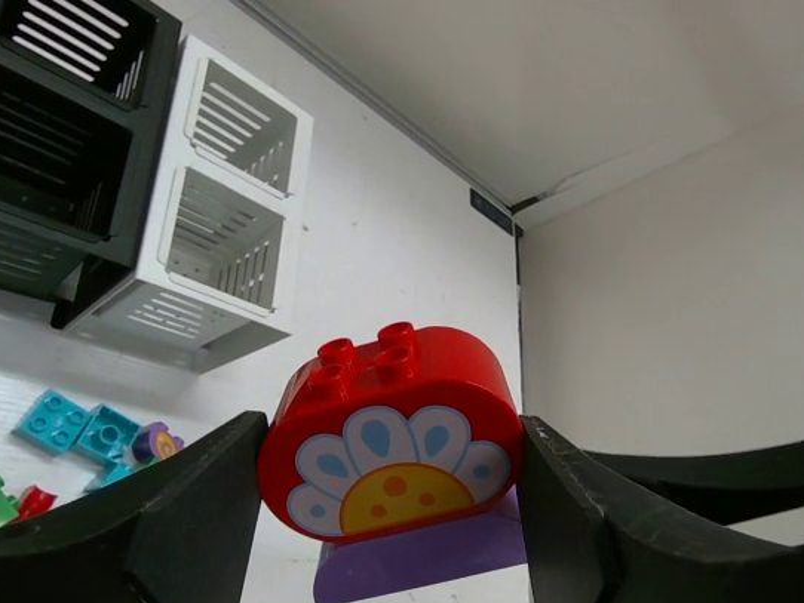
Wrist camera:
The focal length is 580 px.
What's the biggest dimension of the flower? Roughly is fine.
Answer:
45 mm.
Let me know the depth of the flower. Roughly is fine.
Answer:
135 mm.
